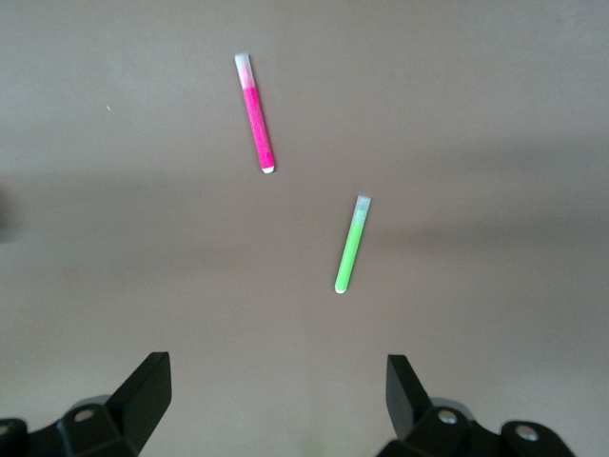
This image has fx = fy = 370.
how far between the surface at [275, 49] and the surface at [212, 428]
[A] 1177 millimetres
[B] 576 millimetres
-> [B] 576 millimetres
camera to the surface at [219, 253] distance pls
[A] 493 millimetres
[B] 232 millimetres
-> [A] 493 millimetres
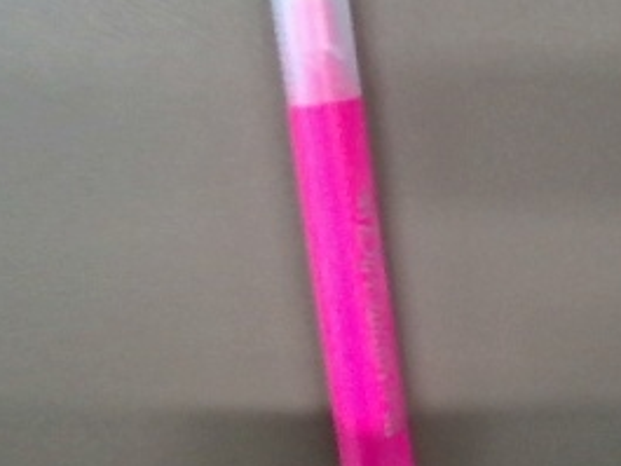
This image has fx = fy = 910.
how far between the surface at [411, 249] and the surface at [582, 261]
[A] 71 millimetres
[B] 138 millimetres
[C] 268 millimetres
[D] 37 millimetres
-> [D] 37 millimetres
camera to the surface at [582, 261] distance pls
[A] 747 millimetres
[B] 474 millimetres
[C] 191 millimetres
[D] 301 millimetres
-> [C] 191 millimetres
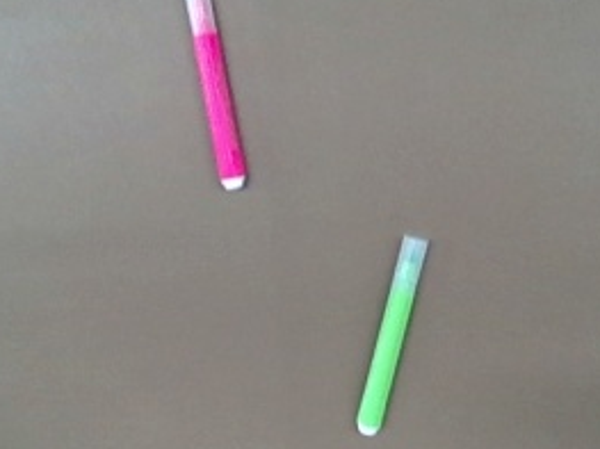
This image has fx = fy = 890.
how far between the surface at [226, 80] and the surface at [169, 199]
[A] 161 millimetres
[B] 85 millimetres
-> [B] 85 millimetres
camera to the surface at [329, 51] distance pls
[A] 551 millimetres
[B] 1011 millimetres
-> [A] 551 millimetres
